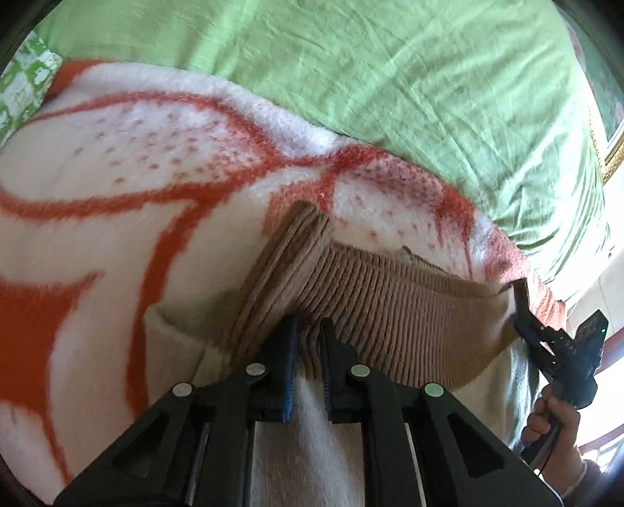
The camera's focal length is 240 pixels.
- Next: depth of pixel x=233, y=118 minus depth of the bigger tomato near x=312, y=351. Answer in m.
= no bigger tomato visible
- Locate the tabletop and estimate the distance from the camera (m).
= no tabletop in this image
- Pixel x=307, y=364 closer than the green sheet near x=389, y=78?
= yes
- Any idea how far pixel x=181, y=75 is from pixel x=194, y=78? Answer in m.
= 0.013
- depth of the orange-and-white blanket near x=156, y=187
Answer in m.
= 0.126
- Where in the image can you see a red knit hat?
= red knit hat not found
